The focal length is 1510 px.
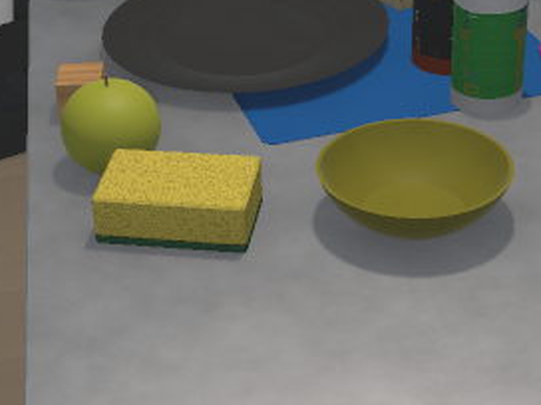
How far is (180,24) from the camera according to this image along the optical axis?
137.3 cm

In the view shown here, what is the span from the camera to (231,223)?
1056mm

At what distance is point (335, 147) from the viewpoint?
1115mm

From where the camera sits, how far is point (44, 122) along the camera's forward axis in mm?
1239

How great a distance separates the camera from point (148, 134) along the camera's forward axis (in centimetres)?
113.4

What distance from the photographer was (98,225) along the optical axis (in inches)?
42.33

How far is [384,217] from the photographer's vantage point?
1.03 meters

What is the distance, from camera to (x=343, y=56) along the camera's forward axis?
1.29 meters
